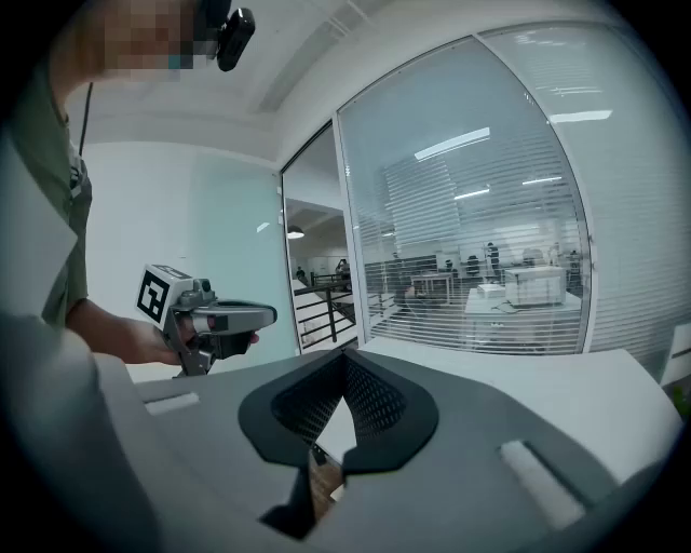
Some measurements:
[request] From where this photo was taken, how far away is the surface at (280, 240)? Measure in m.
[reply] 1.575 m
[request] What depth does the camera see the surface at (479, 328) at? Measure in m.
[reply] 0.532 m
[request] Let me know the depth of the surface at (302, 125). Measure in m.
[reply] 1.172 m
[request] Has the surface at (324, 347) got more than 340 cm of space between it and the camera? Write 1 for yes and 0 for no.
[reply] 0
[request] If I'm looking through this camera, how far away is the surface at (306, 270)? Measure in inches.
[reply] 133.1 in
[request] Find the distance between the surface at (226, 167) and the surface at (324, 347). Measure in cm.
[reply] 242.2 cm
